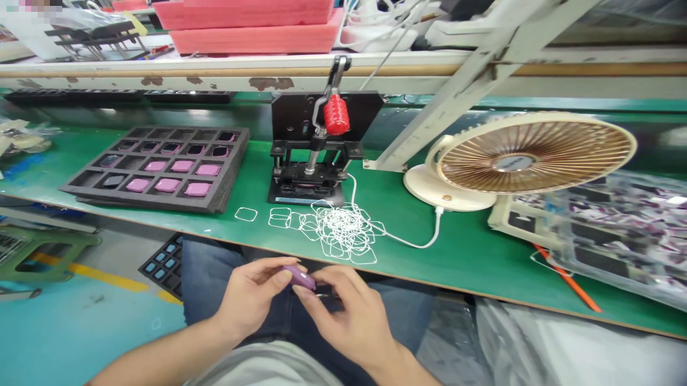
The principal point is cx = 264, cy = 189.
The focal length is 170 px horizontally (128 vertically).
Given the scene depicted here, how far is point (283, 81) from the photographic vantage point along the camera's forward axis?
30.0 centimetres

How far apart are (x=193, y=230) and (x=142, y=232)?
1.13 m

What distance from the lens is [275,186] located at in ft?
1.28

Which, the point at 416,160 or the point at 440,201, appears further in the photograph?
the point at 416,160

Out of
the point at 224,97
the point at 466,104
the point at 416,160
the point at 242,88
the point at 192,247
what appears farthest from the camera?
the point at 224,97

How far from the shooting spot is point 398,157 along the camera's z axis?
36.9cm

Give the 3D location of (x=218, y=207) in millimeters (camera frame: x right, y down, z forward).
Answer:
(-94, 50, 351)

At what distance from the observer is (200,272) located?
0.44 metres

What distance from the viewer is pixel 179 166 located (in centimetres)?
39.2

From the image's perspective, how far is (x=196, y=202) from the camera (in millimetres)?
316

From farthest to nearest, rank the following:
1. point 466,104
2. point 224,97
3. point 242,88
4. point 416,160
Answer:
point 224,97, point 416,160, point 242,88, point 466,104

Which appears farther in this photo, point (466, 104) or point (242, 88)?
point (242, 88)

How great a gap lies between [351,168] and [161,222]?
1.602 feet

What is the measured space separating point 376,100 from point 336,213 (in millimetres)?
255

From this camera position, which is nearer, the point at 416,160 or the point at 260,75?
the point at 260,75

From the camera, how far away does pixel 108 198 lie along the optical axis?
1.132 feet

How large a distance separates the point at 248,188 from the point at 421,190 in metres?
0.38

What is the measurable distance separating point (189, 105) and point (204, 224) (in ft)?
2.72

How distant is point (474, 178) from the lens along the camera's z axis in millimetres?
289

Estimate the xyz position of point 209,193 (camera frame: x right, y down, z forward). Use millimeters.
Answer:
(-103, 10, 326)

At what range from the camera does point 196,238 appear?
50.9 cm

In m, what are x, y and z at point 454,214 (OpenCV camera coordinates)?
(0.369, 0.065, 0.328)

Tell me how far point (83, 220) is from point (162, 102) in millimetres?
1224
